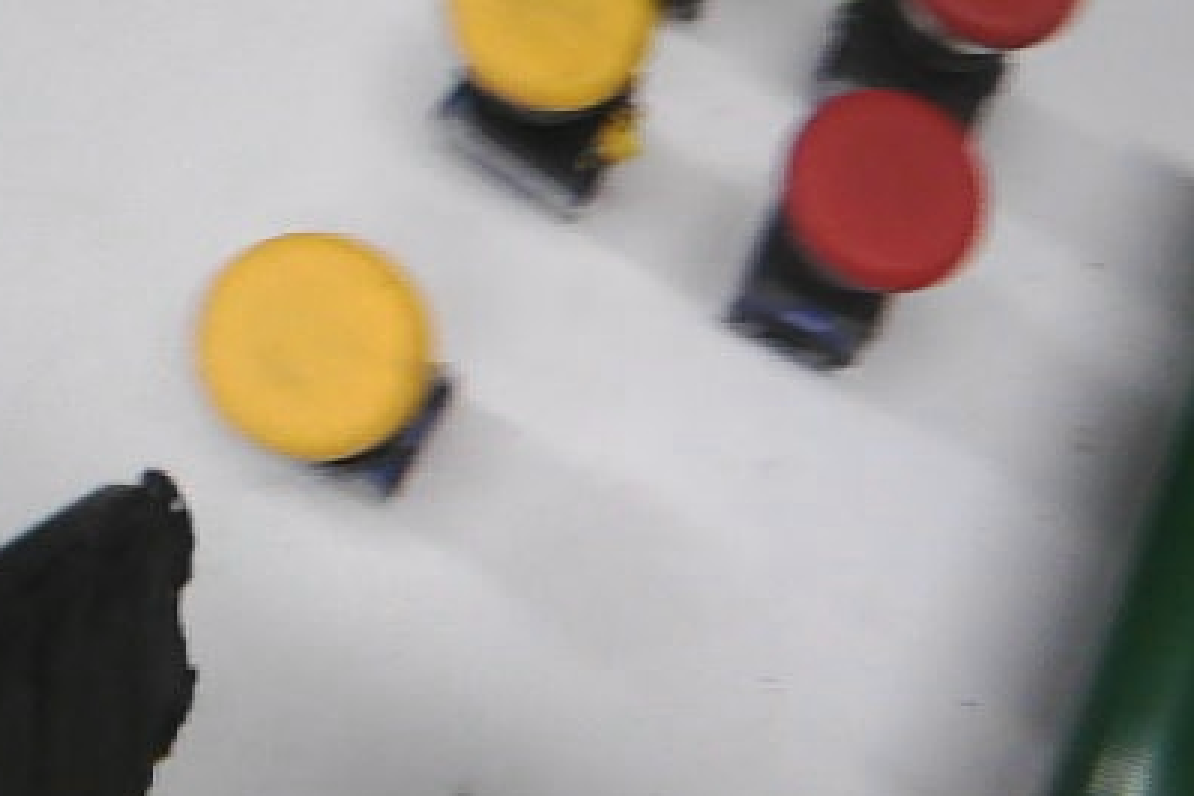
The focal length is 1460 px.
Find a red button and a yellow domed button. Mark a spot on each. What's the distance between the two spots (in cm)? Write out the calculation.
Red button: at (884, 193), depth: about 26.2 cm
Yellow domed button: at (312, 339), depth: about 23.8 cm
Offset in the image plane: about 9.8 cm
Depth offset = 26.2 - 23.8 = 2.4 cm
Straight-line distance = sqrt(offset in the image plane^2 + depth offset^2) = sqrt(9.8^2 + 2.4^2) = 10.1 cm
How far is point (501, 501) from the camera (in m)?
0.308
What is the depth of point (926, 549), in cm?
32.0
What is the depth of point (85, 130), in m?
0.313
